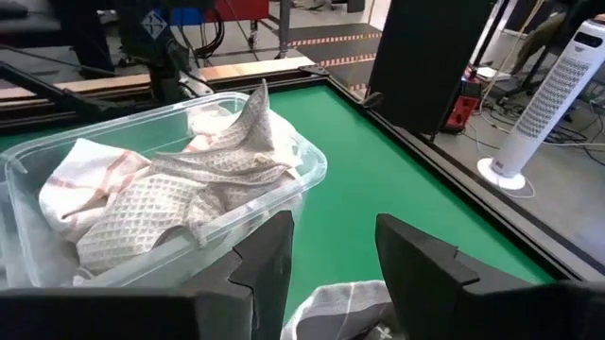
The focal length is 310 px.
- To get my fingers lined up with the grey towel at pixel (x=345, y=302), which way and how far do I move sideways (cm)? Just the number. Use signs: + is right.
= 1.3
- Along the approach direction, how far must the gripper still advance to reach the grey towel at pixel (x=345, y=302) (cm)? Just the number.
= 5.1
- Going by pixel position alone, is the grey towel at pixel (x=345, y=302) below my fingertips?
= yes
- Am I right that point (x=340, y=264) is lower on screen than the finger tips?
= yes
